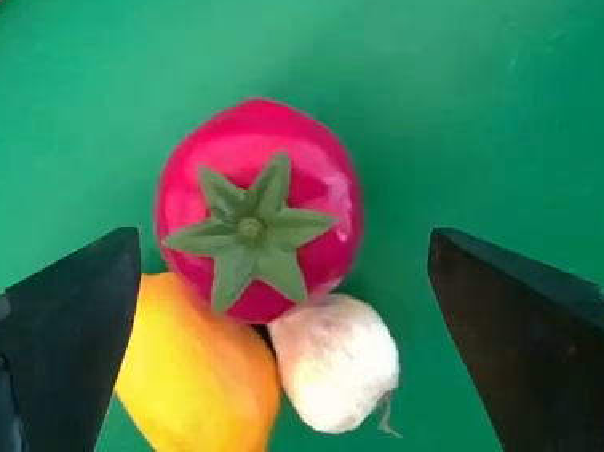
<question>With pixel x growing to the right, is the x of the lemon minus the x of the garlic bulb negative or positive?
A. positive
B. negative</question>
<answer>B</answer>
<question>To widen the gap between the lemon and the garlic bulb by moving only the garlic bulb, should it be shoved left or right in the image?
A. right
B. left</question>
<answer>A</answer>
